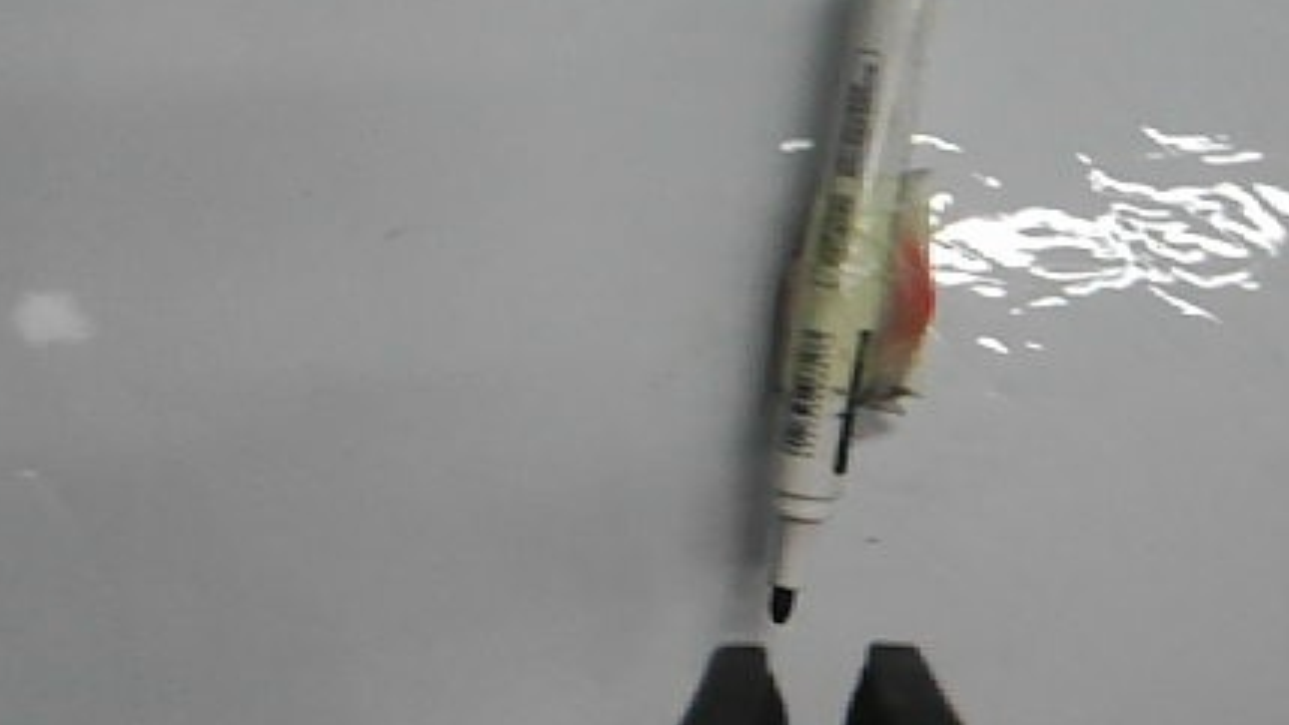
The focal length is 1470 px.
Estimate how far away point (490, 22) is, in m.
0.282
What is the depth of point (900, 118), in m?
0.267
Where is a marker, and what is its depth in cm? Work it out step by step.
Position in the image: (846, 256)
Edge pixels: (799, 251), (890, 268)
Apparent size = sqrt((890 - 799)^2 + (268 - 251)^2) = 93 px
Physical size ≈ 1.7 cm
Distance = focal length * physical size / apparent size = 1470 * 1.7 / 93 = 26.9 cm
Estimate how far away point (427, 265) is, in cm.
28.4
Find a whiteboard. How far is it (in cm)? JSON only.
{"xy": [346, 46], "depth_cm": 28.0}
